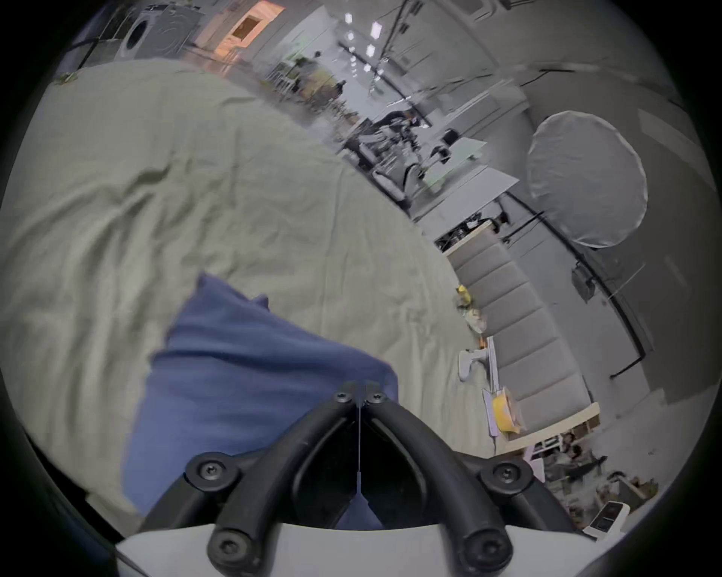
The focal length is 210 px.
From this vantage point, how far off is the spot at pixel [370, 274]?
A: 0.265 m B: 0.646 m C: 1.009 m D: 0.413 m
D
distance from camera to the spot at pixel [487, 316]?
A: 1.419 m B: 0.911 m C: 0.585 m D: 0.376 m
B
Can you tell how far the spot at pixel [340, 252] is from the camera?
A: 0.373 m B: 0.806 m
A
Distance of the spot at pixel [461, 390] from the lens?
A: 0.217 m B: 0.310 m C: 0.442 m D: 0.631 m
C
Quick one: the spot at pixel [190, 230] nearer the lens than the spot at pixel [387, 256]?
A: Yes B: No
A
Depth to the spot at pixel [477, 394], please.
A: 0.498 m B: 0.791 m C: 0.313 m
A
